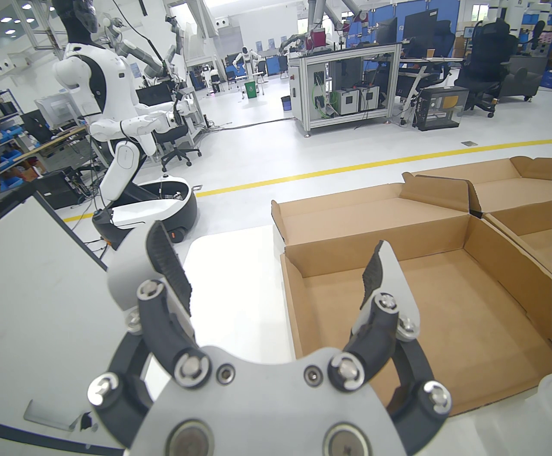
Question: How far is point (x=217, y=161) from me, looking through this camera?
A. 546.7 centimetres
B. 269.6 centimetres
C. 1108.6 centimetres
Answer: B

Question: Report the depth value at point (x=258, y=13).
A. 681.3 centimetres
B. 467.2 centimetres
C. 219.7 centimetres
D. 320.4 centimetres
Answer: B

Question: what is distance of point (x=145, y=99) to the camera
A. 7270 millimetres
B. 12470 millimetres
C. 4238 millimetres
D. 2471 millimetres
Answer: D

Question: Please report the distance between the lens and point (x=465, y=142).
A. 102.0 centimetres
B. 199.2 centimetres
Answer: B

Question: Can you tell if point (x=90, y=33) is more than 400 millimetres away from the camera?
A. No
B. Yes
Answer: B

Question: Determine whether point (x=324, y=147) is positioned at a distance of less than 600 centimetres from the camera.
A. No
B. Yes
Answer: B

